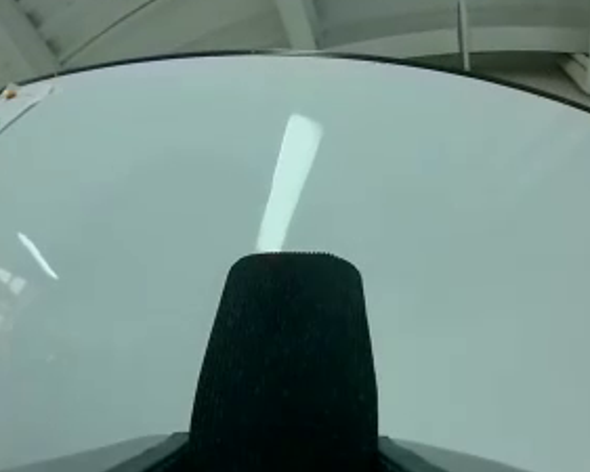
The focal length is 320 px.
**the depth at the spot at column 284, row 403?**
Seen from the camera, the spot at column 284, row 403 lies at a depth of 0.089m.

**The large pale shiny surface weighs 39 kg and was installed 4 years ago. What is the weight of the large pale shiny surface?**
39 kg

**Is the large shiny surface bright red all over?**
No, the large shiny surface is a pale greyish colour.

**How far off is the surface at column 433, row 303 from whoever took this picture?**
The distance between the camera and the surface at column 433, row 303 comes out to 0.200m.

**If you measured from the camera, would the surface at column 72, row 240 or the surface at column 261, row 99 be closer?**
Between the surface at column 72, row 240 and the surface at column 261, row 99, the lens is nearest to the surface at column 72, row 240.

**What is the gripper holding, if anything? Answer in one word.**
Nothing

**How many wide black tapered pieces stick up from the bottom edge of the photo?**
There is one.

